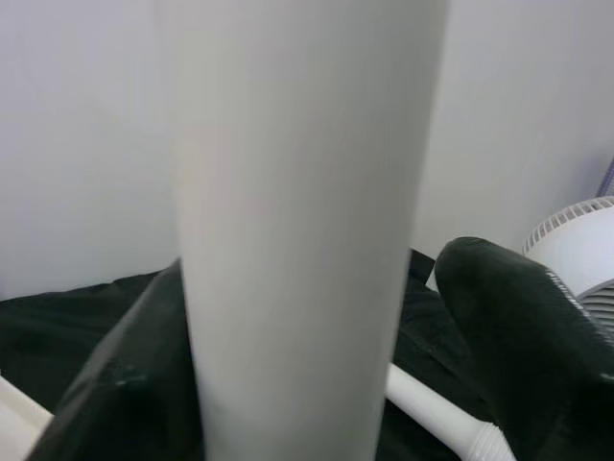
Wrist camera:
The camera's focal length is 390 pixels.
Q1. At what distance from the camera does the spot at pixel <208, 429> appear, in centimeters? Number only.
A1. 6.1

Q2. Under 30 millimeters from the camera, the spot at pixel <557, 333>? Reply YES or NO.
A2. NO

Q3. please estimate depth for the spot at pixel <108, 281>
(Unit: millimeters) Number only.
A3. 500

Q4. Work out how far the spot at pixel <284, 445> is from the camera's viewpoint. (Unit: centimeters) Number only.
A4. 6.1

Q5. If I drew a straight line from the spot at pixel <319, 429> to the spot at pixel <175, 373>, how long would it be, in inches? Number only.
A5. 0.9

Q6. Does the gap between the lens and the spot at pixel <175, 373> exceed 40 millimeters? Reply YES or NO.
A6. YES

